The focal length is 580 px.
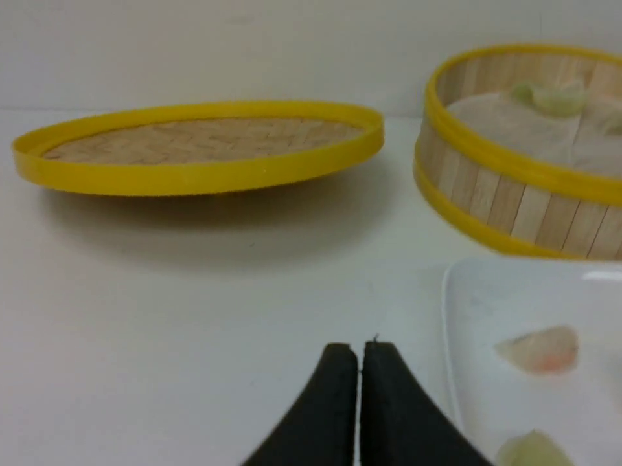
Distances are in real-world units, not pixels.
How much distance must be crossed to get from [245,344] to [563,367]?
0.609 ft

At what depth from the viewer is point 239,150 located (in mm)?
500

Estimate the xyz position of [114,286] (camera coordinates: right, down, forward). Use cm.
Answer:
(-12.2, 3.4, 37.5)

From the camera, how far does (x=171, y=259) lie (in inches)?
15.76

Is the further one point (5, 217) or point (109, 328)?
point (5, 217)

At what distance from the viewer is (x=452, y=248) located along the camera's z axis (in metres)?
0.431

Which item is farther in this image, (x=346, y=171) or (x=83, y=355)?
(x=346, y=171)

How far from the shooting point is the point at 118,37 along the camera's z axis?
0.547m

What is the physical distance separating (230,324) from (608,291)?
25.2cm

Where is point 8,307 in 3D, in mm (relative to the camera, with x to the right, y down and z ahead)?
(-176, 43, 354)

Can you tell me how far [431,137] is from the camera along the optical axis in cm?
46.3

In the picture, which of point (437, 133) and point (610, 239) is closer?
point (610, 239)

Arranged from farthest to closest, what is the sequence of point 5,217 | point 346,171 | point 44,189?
point 346,171 > point 44,189 > point 5,217

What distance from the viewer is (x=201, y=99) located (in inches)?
23.13

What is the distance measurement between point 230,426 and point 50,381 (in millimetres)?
98

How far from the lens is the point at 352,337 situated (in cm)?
35.0

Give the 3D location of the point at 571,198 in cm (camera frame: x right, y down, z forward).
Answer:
(17.2, -2.3, 37.9)

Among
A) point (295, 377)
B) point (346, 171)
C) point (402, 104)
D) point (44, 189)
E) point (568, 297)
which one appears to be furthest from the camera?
point (402, 104)

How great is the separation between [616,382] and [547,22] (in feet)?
1.267

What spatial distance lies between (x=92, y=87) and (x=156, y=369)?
350 mm

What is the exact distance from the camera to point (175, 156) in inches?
19.18

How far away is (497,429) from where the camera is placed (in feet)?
0.973

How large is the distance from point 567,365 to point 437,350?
0.076 m
